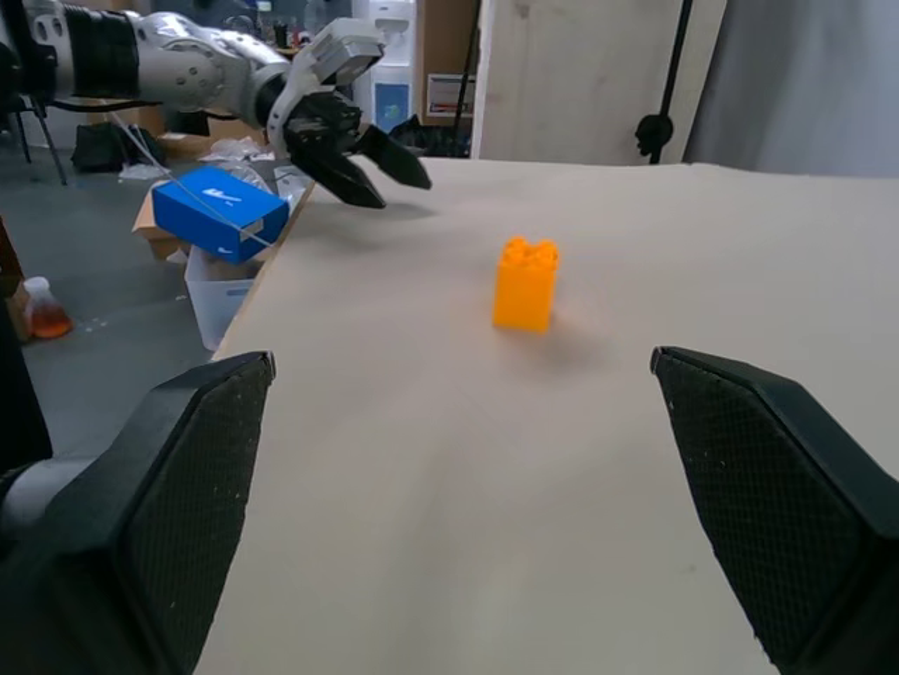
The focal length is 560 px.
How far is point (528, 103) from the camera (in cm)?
103.0
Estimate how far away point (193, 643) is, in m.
0.07
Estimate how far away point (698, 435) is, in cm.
8.8
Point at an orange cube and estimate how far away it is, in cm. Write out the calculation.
Pixel: (526, 270)
Opposite edges: (519, 328), (530, 245)
Size in pixels = sqrt((530 - 519)**2 + (328 - 245)**2) = 84 px
Real size ~ 4.7 cm
Depth = focal length * real size / size in pixels = 560 * 4.7 / 84 = 31.3 cm
